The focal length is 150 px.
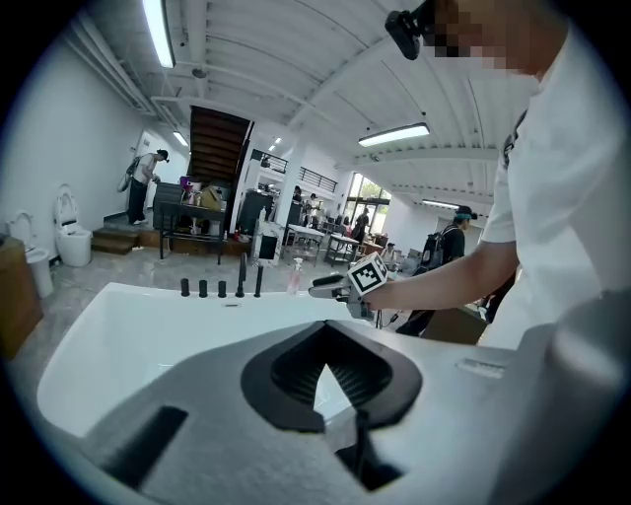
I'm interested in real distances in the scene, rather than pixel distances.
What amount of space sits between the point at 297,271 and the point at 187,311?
2.171 ft

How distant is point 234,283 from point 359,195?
546.2 cm

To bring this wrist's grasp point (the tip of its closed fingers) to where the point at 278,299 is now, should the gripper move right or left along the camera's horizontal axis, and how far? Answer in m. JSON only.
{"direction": "left", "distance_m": 0.262}

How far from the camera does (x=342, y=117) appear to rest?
6.775 feet

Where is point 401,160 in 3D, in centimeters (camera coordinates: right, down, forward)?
(165.8, -180.5, 248.8)

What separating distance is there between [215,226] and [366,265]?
307.5 centimetres

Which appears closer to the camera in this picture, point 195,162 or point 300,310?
point 300,310

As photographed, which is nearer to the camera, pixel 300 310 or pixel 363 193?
pixel 300 310

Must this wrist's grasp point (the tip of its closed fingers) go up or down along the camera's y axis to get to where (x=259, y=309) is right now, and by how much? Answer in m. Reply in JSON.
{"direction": "down", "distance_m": 0.276}

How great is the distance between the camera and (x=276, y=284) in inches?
86.78

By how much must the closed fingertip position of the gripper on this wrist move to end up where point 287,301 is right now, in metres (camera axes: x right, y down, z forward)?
(-0.207, 0.271, 0.800)

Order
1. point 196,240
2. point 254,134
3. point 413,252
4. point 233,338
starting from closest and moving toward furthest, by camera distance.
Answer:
point 233,338, point 196,240, point 254,134, point 413,252

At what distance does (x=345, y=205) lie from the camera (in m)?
5.887

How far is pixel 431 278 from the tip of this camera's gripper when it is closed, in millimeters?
305

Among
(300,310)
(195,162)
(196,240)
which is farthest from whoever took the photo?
(195,162)

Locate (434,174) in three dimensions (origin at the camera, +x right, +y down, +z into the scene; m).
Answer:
(2.730, -1.809, 2.774)

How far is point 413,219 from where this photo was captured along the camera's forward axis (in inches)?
202.11

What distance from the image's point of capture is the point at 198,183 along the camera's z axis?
8.641ft

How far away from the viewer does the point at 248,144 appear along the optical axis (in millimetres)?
2546

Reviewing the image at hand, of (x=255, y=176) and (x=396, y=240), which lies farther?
(x=396, y=240)

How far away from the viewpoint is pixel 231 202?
3067mm

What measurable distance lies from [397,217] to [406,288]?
20.129 feet

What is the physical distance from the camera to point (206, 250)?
2.411m

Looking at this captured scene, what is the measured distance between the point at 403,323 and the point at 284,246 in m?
2.845

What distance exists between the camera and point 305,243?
13.286 feet

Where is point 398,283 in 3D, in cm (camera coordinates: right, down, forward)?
(19.3, 8.0, 32.9)

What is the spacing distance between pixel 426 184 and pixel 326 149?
9.709 ft
